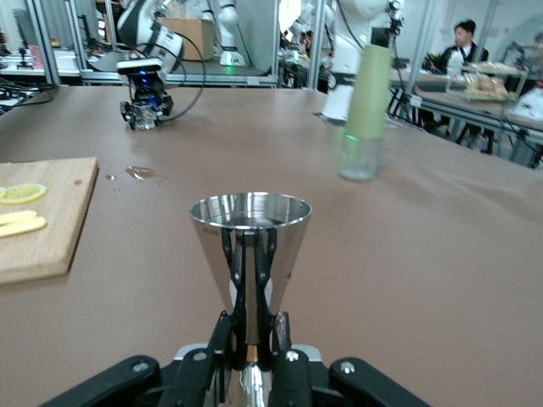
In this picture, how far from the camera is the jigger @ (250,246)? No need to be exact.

108mm

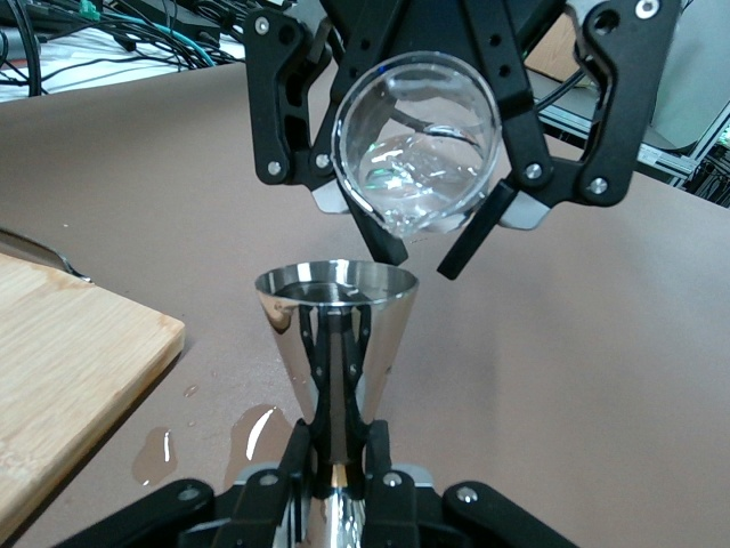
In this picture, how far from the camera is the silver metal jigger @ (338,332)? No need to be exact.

114mm

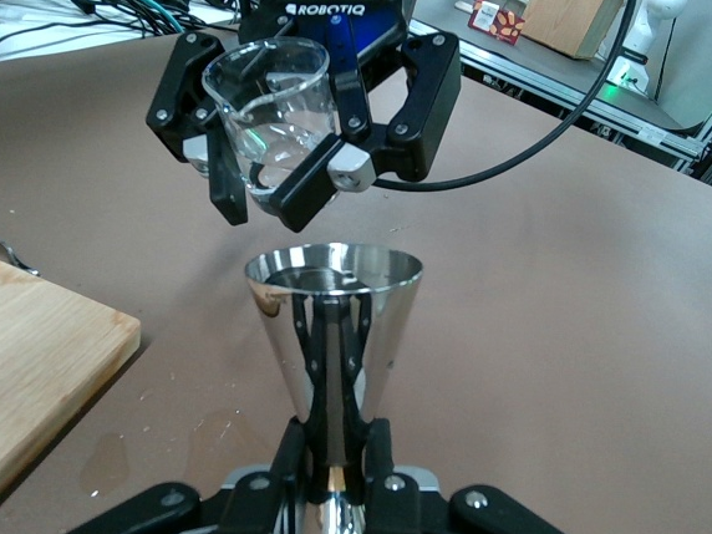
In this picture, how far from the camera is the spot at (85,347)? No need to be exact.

223mm

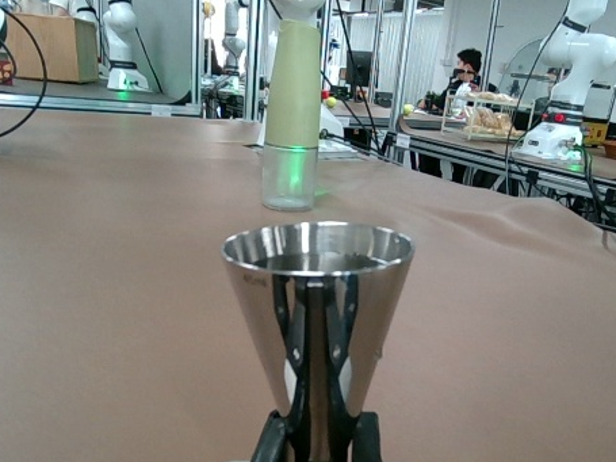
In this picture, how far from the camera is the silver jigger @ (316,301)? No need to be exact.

110mm

